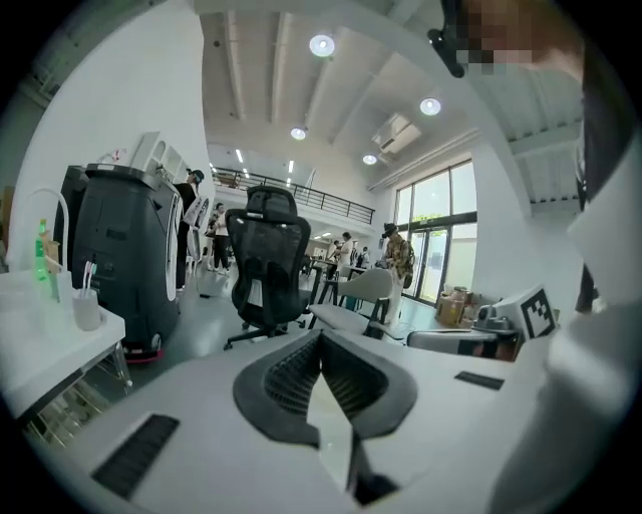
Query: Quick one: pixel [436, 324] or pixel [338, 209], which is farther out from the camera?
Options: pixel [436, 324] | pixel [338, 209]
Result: pixel [338, 209]
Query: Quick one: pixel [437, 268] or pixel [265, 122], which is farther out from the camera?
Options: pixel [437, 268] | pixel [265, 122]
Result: pixel [265, 122]
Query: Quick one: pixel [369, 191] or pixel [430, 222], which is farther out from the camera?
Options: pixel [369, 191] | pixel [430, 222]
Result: pixel [369, 191]
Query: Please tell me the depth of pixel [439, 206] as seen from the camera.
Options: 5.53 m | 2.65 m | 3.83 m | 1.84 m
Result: 3.83 m
